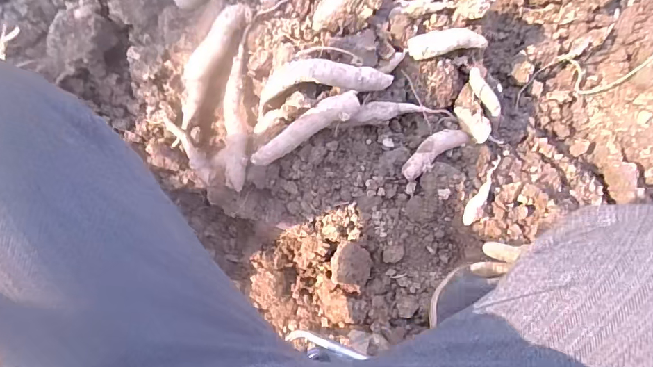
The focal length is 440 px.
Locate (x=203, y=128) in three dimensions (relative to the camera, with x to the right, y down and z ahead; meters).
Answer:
(-0.207, -0.090, 0.748)

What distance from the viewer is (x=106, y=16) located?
732mm

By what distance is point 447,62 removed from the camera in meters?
0.75

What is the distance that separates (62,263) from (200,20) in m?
0.54

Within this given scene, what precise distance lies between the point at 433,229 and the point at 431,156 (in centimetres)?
12.4

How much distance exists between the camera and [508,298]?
0.38m

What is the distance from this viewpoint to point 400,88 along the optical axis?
0.72m

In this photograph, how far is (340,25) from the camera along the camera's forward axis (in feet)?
2.27

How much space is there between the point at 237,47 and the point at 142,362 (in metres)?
0.51

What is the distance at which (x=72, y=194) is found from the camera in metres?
0.30

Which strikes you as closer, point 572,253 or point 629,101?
point 572,253

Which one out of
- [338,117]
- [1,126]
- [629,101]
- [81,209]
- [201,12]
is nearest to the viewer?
[1,126]

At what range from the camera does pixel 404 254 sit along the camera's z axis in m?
0.75

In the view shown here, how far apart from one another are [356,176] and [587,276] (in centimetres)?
42.2

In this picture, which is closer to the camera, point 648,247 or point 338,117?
point 648,247

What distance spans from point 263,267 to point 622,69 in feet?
2.88

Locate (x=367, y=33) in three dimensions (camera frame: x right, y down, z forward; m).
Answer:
(0.065, -0.232, 0.709)

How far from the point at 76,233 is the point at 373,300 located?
0.55 m

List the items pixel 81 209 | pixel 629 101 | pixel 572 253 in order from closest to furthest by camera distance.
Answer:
pixel 81 209 < pixel 572 253 < pixel 629 101

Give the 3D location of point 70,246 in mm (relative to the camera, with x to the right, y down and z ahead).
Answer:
(-173, 43, 294)

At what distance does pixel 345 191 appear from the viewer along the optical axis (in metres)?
0.72

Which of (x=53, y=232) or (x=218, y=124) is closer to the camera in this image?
(x=53, y=232)

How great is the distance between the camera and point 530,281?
0.36m
